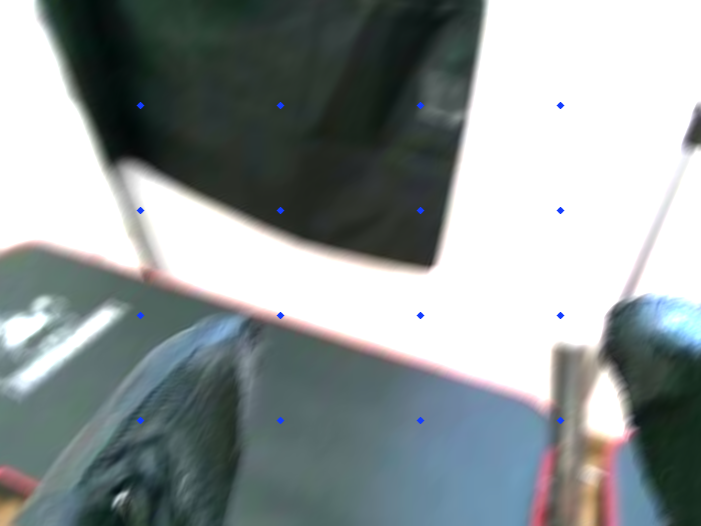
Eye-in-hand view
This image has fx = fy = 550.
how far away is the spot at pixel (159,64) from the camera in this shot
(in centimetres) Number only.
90.9
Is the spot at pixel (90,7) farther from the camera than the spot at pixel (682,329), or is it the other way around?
spot at pixel (90,7)
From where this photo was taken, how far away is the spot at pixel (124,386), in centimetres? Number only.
7.4
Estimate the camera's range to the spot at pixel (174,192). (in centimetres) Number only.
106.6
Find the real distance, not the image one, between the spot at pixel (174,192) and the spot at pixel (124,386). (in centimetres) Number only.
104.8
